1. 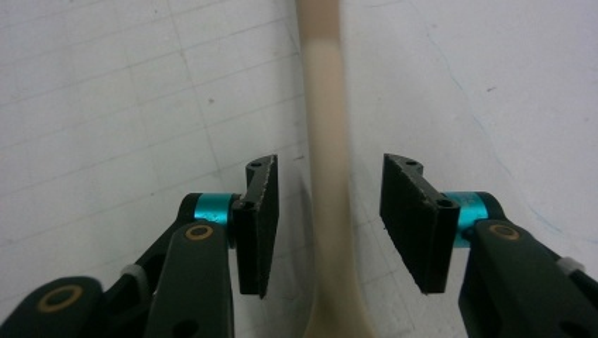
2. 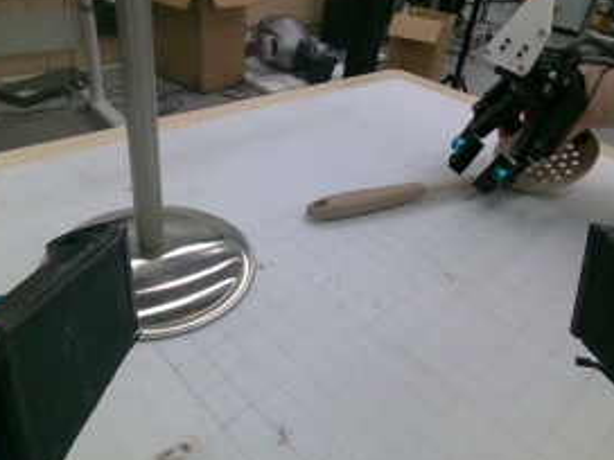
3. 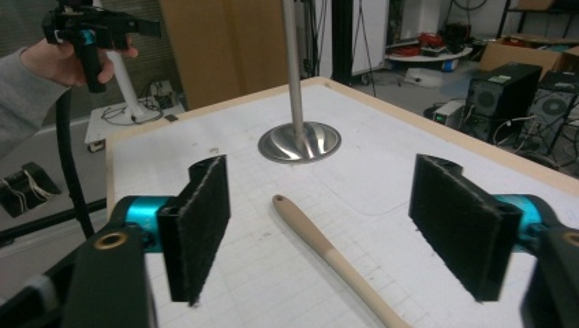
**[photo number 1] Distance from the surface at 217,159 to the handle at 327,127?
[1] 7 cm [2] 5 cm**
2

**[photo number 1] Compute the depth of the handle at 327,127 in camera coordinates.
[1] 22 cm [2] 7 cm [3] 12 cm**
3

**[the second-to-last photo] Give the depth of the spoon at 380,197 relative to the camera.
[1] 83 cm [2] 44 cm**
2

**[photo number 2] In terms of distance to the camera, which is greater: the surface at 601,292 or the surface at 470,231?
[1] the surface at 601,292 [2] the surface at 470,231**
2

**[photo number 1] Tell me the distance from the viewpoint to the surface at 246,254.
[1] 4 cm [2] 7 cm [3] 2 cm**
2

